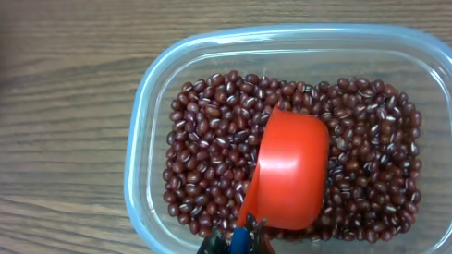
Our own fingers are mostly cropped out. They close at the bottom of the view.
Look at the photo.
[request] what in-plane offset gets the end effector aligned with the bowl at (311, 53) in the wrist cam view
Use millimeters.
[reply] Right 32 millimeters; up 49 millimeters.
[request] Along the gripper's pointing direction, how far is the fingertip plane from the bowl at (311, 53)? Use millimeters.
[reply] 85 millimeters.
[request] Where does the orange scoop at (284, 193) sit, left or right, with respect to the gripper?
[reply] Right.
